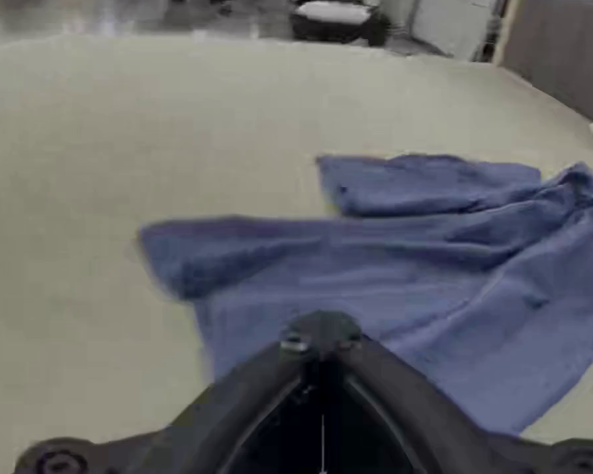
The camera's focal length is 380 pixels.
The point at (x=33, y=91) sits 0.5 meters from the camera.
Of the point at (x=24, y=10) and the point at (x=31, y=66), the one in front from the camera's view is the point at (x=31, y=66).
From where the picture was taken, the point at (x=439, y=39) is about 2.7 meters away.
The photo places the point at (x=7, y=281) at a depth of 0.3 meters.
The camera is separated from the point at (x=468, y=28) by 2.4 meters.
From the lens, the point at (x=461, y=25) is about 2.5 meters away.
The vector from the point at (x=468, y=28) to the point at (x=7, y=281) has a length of 3.1 meters.
